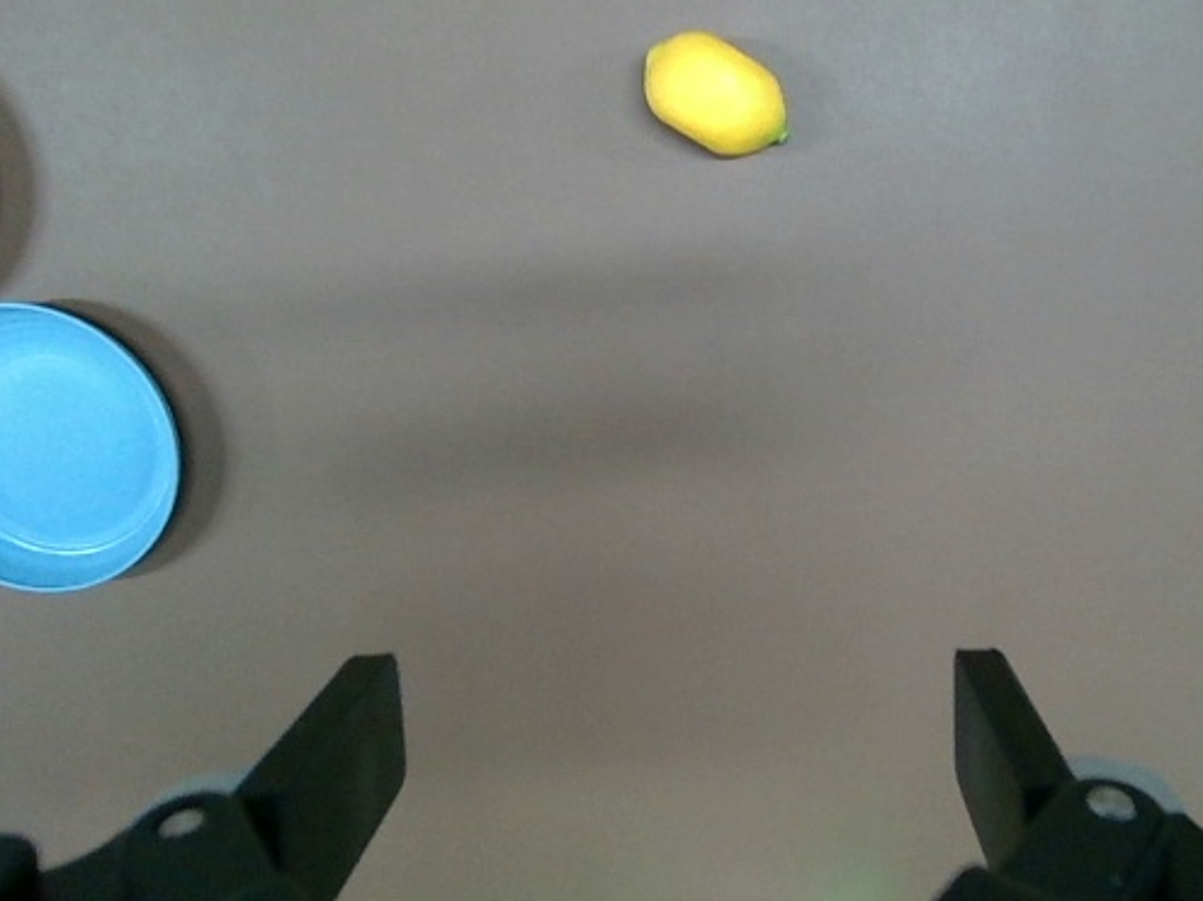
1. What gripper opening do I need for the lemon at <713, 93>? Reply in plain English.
To fit around the lemon at <713, 93>, the fingers should spread 5.8 centimeters.
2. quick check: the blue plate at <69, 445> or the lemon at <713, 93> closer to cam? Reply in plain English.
Between the blue plate at <69, 445> and the lemon at <713, 93>, the one that comes first in depth is the lemon.
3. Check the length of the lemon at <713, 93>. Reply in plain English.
The estimate for the length of the lemon at <713, 93> is 9.3 centimeters.
